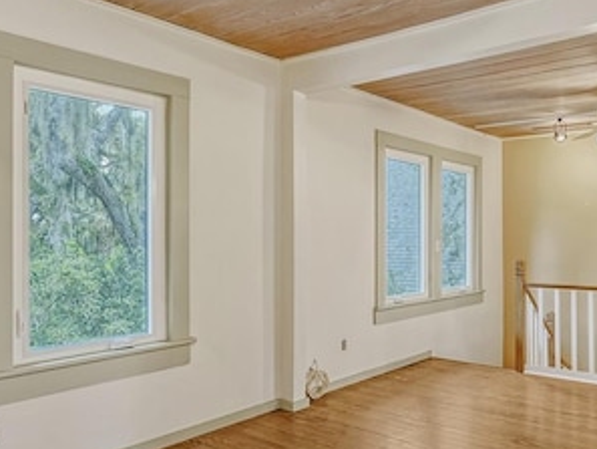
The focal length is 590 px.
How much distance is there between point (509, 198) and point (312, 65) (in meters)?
3.97

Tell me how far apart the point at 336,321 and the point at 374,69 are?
2087 mm

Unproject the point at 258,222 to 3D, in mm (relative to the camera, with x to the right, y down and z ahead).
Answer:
(-273, -10, 4321)

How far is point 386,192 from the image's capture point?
5.48 m

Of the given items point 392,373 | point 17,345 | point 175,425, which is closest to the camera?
point 17,345

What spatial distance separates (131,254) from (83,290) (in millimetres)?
362

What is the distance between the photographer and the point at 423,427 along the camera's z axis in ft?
12.7

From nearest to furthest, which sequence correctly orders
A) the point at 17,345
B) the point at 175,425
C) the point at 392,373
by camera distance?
the point at 17,345, the point at 175,425, the point at 392,373

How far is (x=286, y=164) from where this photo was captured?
438 centimetres

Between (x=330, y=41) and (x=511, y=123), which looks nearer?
(x=330, y=41)

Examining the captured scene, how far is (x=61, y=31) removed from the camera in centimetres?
330

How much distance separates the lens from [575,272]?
665 cm

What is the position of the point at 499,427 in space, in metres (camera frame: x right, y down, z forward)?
(1.38, 1.39, 3.81)

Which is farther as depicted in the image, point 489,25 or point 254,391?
point 254,391

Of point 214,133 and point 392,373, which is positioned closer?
point 214,133

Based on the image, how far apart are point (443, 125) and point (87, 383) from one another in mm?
4369

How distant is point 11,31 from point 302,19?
1529 mm

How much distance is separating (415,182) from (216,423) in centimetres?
315

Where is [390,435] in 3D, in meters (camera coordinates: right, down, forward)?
(0.62, 1.39, 3.75)

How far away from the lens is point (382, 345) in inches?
209

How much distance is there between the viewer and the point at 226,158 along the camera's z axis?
408cm

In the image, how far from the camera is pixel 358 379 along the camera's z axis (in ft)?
16.6

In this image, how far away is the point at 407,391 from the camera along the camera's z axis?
4748 mm
